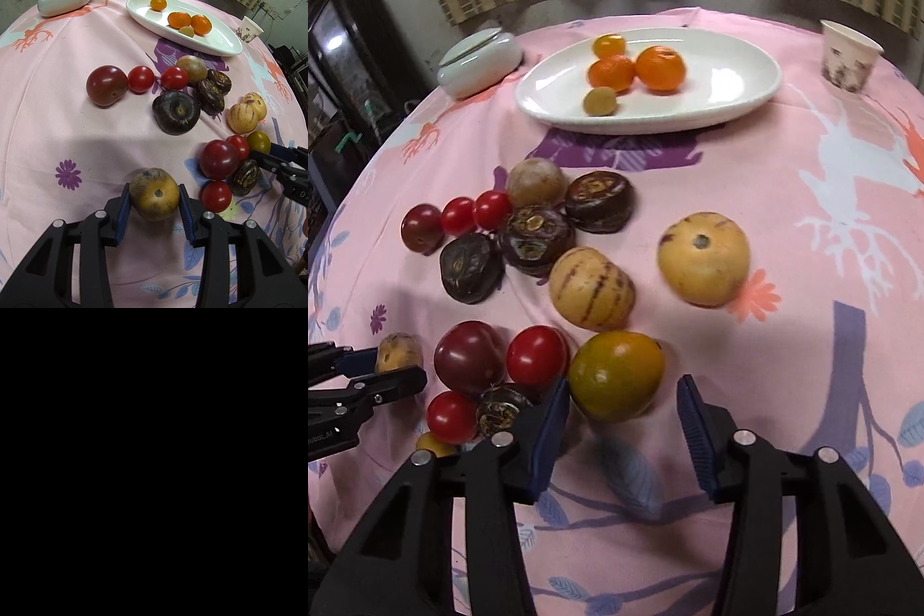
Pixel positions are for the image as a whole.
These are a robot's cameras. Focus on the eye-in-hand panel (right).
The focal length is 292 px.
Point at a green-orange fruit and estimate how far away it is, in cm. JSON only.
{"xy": [615, 375], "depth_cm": 11.0}
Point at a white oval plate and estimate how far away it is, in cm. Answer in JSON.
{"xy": [724, 71], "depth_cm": 21.2}
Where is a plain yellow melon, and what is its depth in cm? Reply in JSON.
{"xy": [703, 258], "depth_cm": 12.5}
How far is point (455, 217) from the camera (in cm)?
17.9
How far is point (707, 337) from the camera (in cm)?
14.0
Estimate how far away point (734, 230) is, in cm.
12.6
